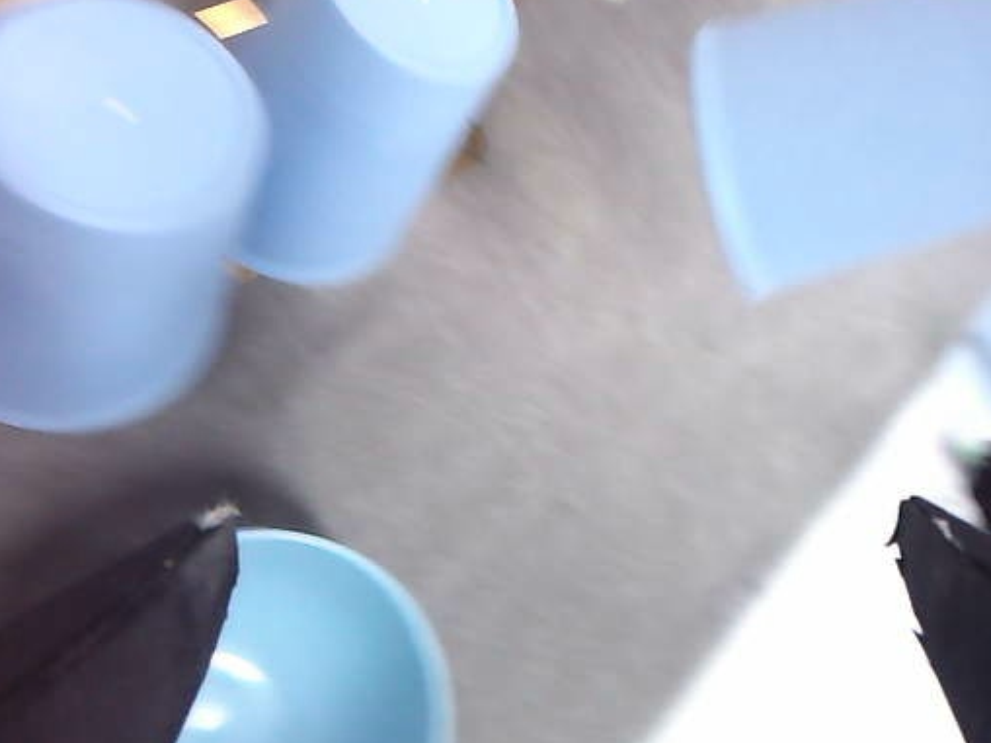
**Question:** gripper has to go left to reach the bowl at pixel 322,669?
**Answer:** Yep.

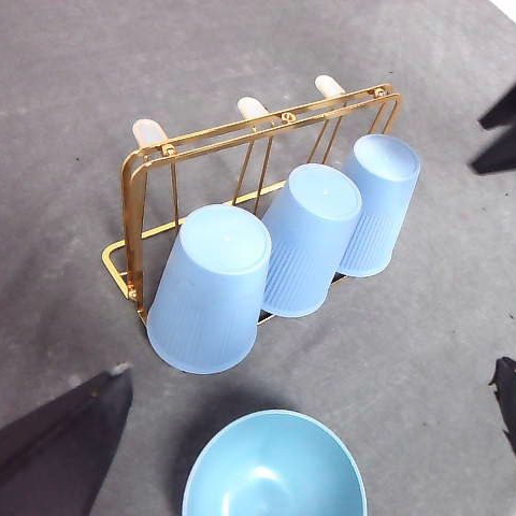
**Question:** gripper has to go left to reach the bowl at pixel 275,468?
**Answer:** Yep.

